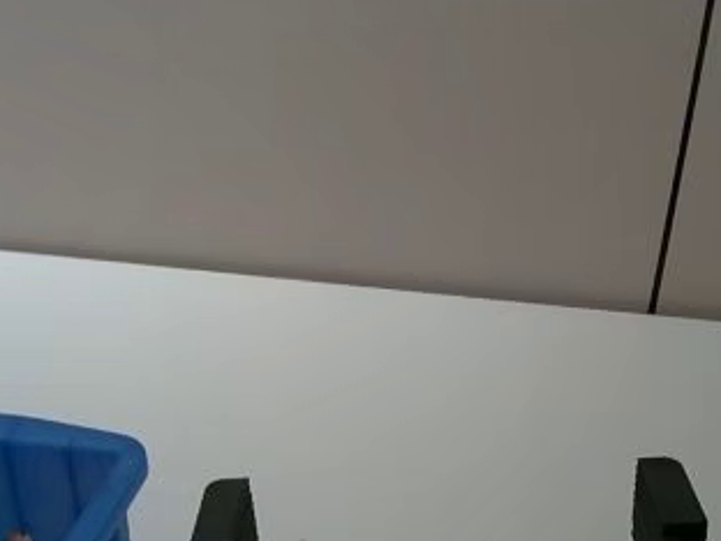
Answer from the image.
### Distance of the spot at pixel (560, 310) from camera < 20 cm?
no

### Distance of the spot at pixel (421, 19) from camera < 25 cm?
no

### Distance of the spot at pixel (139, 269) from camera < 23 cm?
no

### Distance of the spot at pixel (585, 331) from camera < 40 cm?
no

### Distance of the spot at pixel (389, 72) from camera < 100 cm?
yes

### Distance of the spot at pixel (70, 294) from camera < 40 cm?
no

